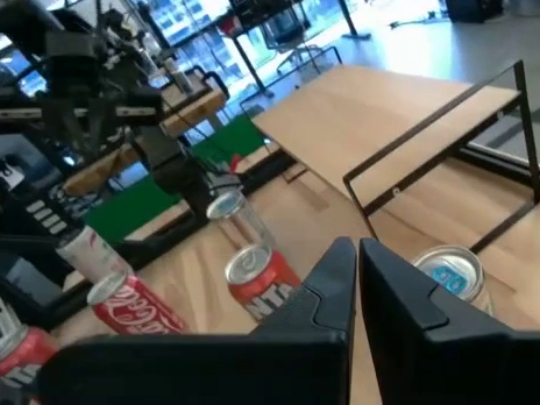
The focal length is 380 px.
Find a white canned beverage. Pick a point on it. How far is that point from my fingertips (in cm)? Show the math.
Where the fingertips would meet: at (364, 257), depth: about 10.9 cm
White canned beverage: at (85, 249), depth: about 48.7 cm
Ahead = object depth - fingertip depth = 48.7 - 10.9 = 37.8 cm
Right of the fingertips: about -32.3 cm
Down from the fingertips: about 5.6 cm
Distance = sqrt(ahead^2 + right^2 + down^2) = sqrt(37.8^2 + (-32.3)^2 + 5.6^2) = 50.0 cm
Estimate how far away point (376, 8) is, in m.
3.79
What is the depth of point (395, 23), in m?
3.85
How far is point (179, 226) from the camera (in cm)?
71.9
